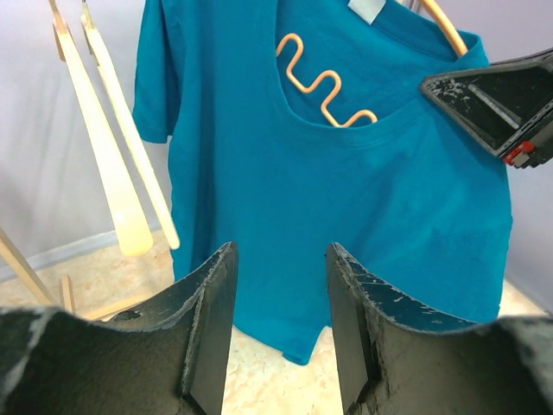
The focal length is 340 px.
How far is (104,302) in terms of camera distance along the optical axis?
68.8cm

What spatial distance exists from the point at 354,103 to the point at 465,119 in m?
0.09

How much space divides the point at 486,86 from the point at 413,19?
7.4cm

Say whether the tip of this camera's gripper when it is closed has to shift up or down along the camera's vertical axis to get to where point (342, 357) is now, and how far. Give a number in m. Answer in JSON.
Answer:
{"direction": "down", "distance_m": 0.030}

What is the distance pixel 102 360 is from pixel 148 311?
0.03m

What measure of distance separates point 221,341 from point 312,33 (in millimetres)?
263

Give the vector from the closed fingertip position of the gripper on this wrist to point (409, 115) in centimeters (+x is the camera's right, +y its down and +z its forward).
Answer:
(10.4, -9.5, 12.5)

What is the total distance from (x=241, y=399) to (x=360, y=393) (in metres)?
0.57

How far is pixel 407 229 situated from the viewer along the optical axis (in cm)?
30.8

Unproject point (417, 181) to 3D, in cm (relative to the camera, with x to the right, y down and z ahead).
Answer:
(11.8, -2.3, 28.9)

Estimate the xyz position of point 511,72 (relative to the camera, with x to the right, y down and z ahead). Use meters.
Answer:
(0.156, -0.092, 0.225)

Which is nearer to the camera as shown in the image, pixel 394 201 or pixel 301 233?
pixel 394 201

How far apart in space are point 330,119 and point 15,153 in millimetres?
603

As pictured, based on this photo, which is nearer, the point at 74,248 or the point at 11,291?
the point at 11,291

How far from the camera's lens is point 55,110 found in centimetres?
59.4

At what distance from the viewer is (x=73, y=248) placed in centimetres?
77.5

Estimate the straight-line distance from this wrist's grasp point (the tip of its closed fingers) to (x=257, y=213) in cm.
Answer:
25.7

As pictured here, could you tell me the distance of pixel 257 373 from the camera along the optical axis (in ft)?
1.99

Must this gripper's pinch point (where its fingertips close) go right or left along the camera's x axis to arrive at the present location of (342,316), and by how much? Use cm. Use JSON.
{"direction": "right", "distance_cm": 1.9}

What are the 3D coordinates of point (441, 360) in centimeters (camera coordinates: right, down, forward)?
(2.3, 2.2, 4.8)

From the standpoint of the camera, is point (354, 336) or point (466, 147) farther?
point (466, 147)

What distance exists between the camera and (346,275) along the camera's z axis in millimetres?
106

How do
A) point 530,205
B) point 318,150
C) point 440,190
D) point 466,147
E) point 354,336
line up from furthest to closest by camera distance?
point 530,205, point 318,150, point 440,190, point 466,147, point 354,336

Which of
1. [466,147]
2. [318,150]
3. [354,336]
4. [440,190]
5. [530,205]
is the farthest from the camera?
[530,205]

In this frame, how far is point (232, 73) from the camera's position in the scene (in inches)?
13.10

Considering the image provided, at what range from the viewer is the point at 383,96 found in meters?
0.28

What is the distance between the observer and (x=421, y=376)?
5.5cm
